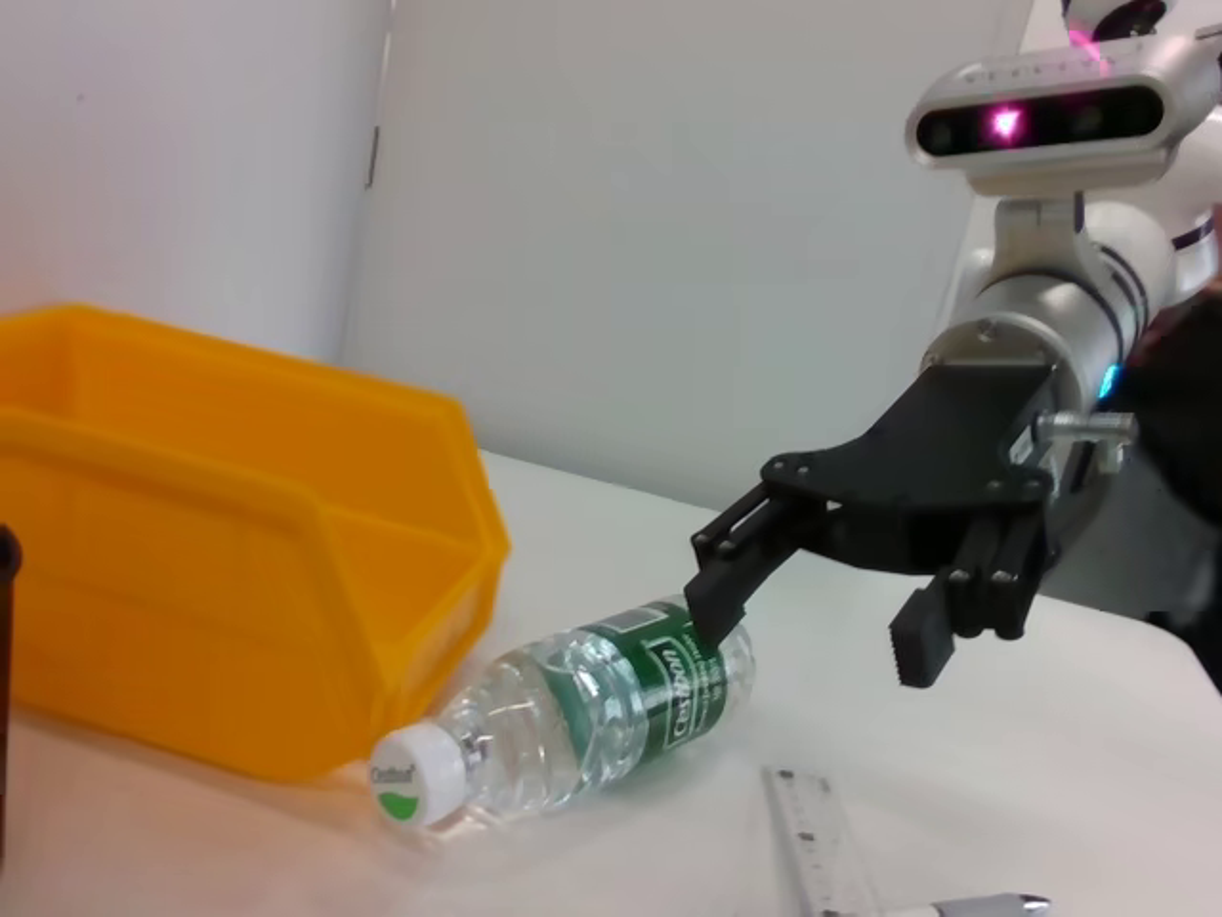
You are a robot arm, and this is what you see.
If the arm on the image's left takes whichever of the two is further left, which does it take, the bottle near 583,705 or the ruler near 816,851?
the bottle
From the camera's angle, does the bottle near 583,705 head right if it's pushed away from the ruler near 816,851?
no
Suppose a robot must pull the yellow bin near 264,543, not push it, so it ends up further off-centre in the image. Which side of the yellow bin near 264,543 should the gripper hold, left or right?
left
